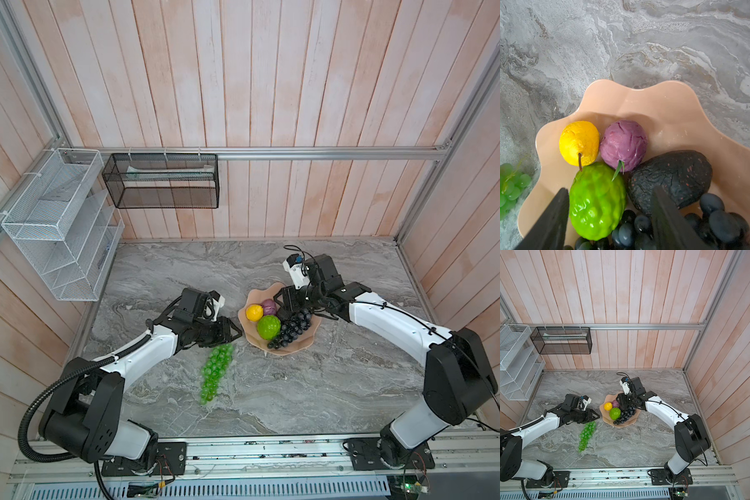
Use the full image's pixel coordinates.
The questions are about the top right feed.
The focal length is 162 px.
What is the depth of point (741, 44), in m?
0.220
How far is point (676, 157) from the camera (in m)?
0.161
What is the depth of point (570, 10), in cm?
34.4
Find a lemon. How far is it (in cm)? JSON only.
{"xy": [578, 146], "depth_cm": 16.7}
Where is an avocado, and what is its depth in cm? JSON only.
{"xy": [673, 174], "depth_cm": 15.3}
